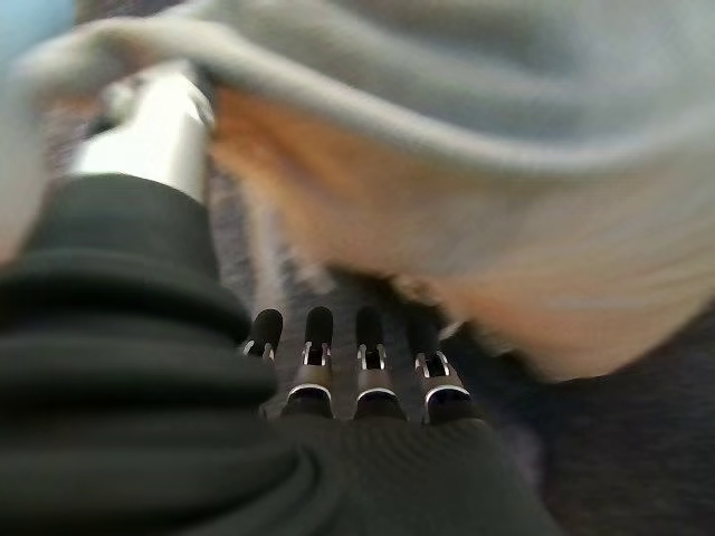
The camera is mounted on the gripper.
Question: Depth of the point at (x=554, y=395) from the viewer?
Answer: 30.3cm

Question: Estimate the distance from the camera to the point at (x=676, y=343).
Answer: 27.5cm

